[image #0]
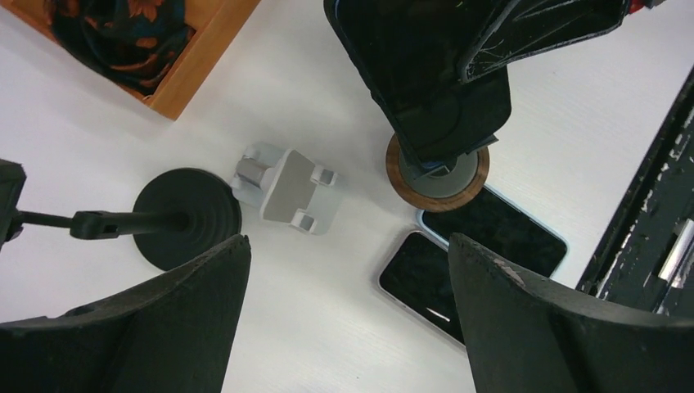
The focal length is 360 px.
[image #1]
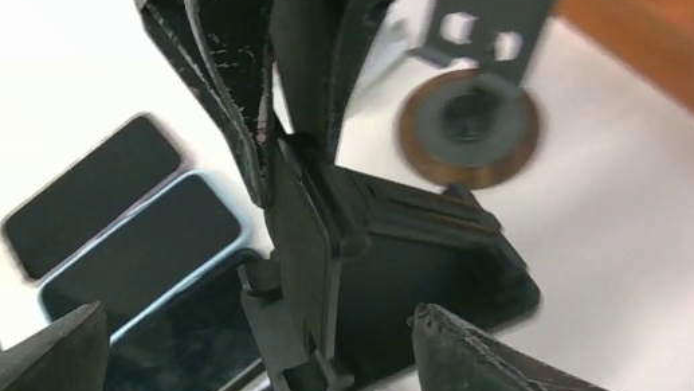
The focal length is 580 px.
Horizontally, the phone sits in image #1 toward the left.
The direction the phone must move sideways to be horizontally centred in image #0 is left.
